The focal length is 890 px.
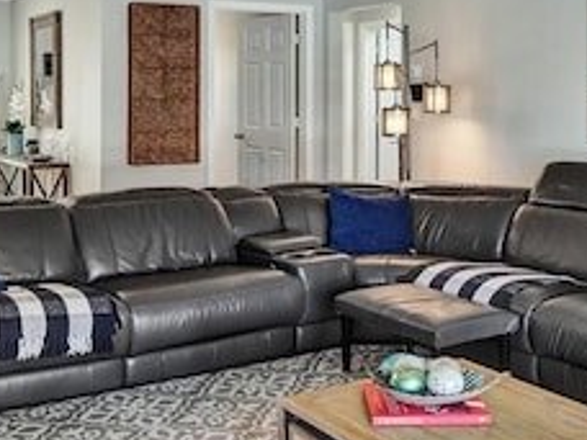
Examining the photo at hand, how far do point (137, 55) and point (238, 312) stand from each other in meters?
3.01

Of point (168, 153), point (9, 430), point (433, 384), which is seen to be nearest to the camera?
point (433, 384)

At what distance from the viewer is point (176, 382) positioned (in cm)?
426

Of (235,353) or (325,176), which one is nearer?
(235,353)

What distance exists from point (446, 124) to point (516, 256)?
5.23 feet

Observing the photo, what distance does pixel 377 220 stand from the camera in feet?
17.1

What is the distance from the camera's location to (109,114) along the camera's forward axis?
6698mm

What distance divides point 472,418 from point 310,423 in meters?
0.48

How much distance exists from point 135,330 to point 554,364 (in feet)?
6.07

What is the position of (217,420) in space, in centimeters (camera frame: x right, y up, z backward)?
(-31, -81, -379)

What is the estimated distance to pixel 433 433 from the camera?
263 cm

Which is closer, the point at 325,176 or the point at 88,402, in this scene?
the point at 88,402

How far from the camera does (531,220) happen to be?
15.9 feet

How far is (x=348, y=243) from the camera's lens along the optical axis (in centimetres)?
518

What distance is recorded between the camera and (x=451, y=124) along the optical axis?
20.2 ft

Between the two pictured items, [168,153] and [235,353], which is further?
[168,153]

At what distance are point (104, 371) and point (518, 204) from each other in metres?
2.46

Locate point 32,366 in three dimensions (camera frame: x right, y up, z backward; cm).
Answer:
(-110, -61, -390)

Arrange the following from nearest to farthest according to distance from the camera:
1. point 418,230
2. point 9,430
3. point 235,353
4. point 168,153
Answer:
1. point 9,430
2. point 235,353
3. point 418,230
4. point 168,153

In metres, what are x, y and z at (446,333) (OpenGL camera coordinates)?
(0.64, -0.46, -3.78)

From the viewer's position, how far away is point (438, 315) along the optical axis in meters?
3.92

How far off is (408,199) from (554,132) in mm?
990

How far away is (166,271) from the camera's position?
4.67 metres
